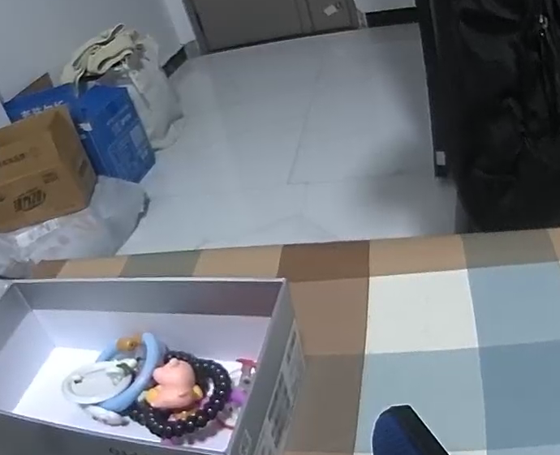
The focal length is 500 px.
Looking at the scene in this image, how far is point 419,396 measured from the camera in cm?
23.3

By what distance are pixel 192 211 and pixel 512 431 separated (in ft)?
3.628

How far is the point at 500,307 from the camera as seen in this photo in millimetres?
265

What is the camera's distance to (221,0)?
234.3cm

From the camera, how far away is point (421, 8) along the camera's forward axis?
888 millimetres

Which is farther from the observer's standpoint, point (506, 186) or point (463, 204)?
point (463, 204)

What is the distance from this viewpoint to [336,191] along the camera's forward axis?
1.189 m

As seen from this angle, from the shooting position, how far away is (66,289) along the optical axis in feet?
0.896

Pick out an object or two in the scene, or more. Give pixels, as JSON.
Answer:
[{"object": "bead bracelet", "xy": [195, 417]}]

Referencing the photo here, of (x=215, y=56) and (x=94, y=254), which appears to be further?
(x=215, y=56)

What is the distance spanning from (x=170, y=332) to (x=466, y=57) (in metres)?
0.347

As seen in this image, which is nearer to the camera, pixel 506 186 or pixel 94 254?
pixel 506 186

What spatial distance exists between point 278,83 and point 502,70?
5.157 ft

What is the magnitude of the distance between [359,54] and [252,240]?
123.2 centimetres

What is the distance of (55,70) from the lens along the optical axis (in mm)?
1478

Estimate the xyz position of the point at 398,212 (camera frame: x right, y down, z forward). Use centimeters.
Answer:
(25.7, -3.3, 106.7)

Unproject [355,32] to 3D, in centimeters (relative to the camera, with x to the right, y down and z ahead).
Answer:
(39.8, -94.1, 229.0)

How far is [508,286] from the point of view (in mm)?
276
